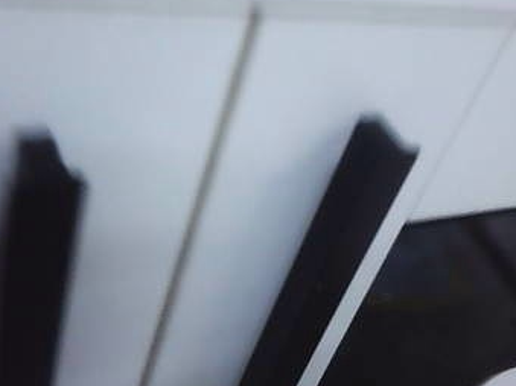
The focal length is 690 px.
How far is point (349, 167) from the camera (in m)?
0.173
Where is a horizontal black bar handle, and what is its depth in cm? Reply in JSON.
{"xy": [375, 164], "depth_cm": 16.6}
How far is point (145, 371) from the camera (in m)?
0.205
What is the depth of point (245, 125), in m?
0.158
